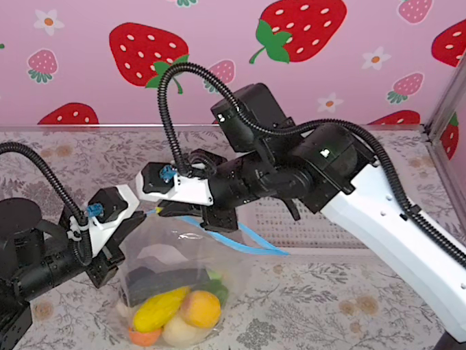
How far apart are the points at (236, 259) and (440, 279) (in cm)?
56.4
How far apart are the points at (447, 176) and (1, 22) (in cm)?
108.8
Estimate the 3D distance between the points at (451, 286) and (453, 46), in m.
0.844
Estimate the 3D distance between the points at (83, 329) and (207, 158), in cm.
46.8
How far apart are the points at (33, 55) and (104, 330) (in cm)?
61.6
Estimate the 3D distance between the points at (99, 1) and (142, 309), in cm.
61.1
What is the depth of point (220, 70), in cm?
116.1
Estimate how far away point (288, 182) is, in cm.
50.4
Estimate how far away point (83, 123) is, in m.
1.277
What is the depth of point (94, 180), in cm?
114.0
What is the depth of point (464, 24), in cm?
106.5
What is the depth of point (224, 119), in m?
0.558
